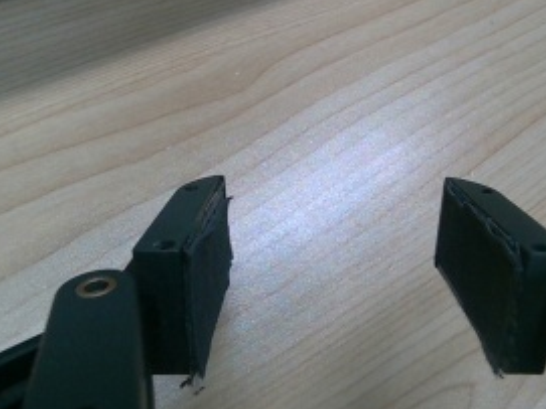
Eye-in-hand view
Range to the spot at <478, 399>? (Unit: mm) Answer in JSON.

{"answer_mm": 121}

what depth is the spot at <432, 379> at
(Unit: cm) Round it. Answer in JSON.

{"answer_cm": 12}

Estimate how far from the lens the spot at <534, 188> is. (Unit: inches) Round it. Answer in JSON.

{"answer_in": 6}

